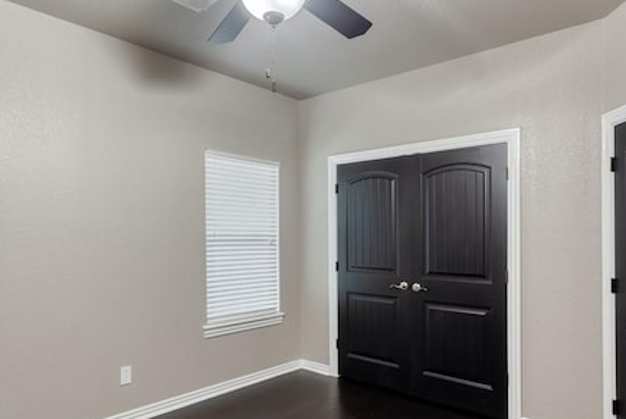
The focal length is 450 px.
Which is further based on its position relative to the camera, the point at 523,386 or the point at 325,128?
the point at 325,128

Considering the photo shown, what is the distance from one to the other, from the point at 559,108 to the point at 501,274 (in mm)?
1212

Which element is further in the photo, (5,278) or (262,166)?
(262,166)

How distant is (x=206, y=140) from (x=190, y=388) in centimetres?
207

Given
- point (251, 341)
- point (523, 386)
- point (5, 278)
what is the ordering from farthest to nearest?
point (251, 341)
point (523, 386)
point (5, 278)

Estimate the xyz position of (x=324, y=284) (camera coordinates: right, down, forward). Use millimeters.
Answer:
(108, 754, 4506)

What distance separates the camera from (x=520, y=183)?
11.1ft

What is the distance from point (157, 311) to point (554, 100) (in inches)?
128

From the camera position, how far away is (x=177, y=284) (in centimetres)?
356

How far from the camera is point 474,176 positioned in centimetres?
358

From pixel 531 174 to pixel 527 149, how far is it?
0.63 ft

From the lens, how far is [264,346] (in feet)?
13.9

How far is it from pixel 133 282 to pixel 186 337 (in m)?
0.67

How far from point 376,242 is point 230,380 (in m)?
1.79

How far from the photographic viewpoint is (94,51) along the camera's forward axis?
3.15 metres

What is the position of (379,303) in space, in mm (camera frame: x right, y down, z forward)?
(591, 850, 4082)

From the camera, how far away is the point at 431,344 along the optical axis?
371cm

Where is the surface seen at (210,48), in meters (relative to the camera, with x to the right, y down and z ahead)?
(-0.77, -1.20, 3.44)

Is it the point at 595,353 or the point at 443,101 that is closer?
the point at 595,353

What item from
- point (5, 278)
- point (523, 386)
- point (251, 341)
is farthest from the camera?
point (251, 341)

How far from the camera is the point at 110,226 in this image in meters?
3.16

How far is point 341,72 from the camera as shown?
3.98 meters

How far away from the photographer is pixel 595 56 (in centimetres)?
310
